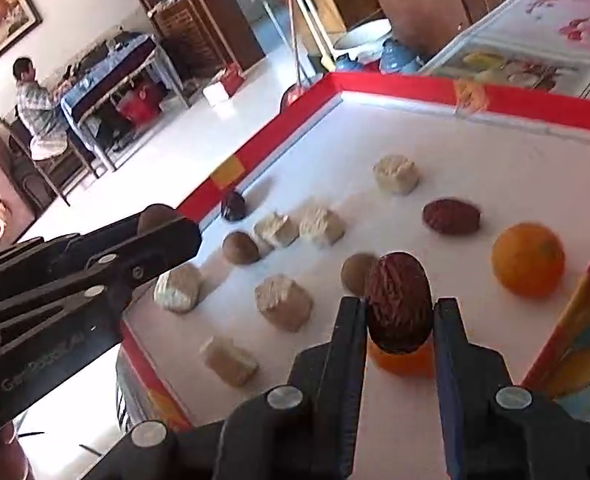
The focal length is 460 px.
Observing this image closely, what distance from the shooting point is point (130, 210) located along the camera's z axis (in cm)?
261.2

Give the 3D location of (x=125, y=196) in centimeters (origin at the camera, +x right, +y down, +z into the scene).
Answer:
(-112.3, -25.2, 282.4)

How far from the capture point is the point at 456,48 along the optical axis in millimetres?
356

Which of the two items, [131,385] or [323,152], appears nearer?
[131,385]

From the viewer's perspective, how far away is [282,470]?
0.067 m

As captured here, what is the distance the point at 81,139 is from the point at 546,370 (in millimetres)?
3711

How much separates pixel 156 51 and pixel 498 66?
3.589 metres

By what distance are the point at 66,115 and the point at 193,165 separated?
1.437 metres

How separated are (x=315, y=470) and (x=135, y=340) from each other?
0.241 meters

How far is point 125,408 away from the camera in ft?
0.888

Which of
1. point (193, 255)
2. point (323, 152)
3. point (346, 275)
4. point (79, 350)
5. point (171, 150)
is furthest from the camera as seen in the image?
point (171, 150)

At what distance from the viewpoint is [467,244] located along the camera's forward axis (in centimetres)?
20.8

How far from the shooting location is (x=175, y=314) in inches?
11.23

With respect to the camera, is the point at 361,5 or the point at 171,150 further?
the point at 171,150

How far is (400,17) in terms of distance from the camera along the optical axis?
1.559 meters

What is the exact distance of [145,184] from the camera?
2.800 meters

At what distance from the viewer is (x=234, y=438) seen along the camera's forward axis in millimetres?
68

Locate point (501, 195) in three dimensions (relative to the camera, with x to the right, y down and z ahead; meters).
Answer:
(0.107, -0.022, 0.219)

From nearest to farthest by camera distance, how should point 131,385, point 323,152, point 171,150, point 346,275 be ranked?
point 346,275 → point 131,385 → point 323,152 → point 171,150

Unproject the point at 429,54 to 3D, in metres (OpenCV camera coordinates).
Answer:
(0.504, -0.719, 1.600)

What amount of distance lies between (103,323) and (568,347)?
16.7cm

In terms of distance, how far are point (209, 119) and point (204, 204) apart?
2.880 meters

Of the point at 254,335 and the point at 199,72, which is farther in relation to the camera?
the point at 199,72
